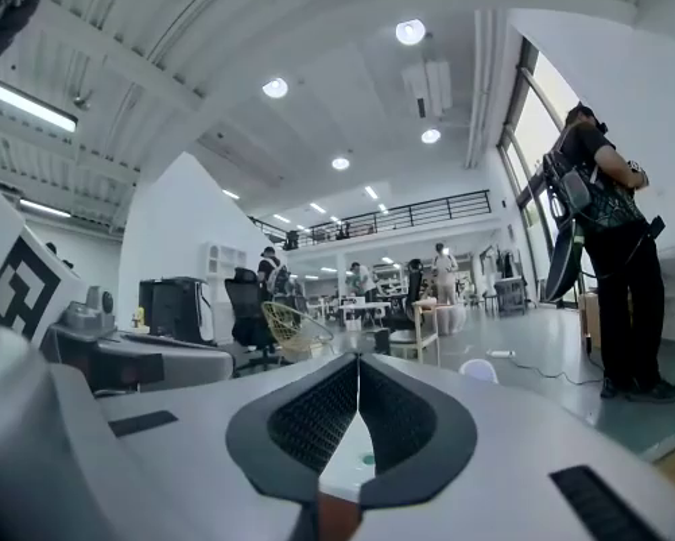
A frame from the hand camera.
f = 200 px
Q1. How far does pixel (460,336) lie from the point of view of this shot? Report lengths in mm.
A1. 2545 millimeters

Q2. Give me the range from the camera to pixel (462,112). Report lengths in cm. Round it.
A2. 361 centimeters

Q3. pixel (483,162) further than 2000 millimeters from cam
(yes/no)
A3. Yes

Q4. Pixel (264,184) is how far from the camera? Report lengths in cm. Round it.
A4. 755 centimeters

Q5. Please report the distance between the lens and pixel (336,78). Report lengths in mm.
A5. 3396 millimeters

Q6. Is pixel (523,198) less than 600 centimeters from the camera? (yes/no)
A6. Yes

